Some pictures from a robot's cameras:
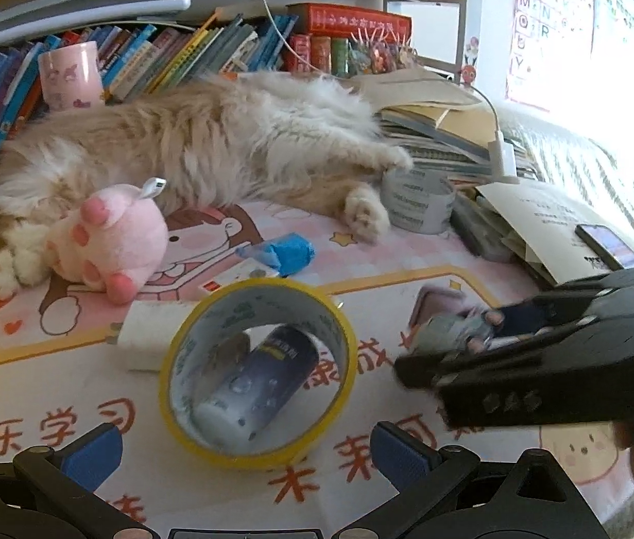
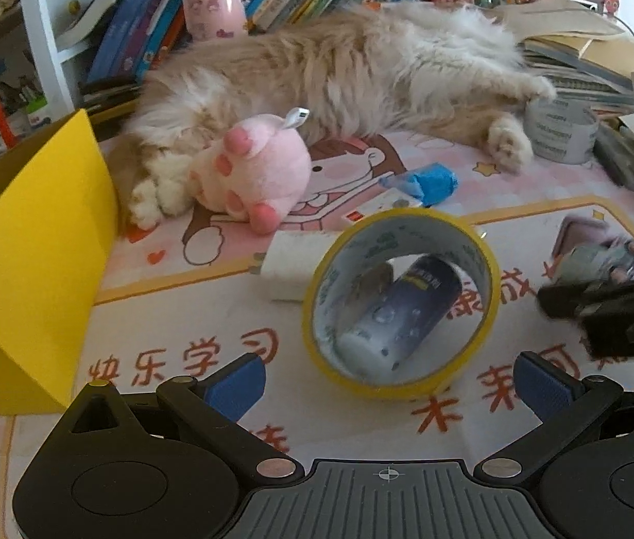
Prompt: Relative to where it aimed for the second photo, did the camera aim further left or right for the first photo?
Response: right

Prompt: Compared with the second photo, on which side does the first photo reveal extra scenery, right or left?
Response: right

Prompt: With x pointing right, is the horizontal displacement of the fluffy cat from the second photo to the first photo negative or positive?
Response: negative

